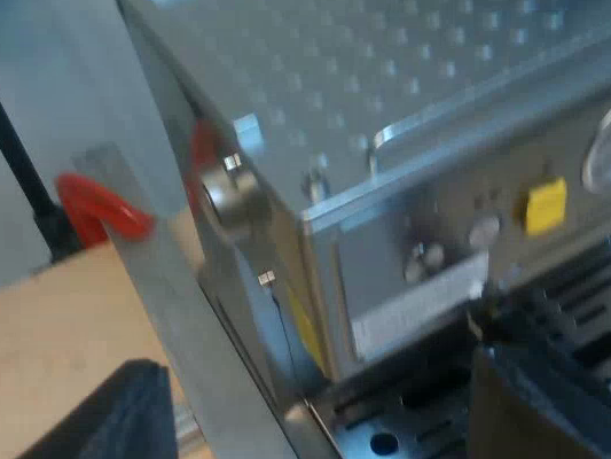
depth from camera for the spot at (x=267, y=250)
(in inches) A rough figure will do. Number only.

12

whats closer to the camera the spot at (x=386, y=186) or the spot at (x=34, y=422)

spot at (x=386, y=186)

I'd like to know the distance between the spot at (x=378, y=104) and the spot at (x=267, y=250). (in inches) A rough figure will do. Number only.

3

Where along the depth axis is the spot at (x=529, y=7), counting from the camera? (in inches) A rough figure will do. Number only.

12

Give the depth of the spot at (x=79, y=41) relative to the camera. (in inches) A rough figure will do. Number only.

40

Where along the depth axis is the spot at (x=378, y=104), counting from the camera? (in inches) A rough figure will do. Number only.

11

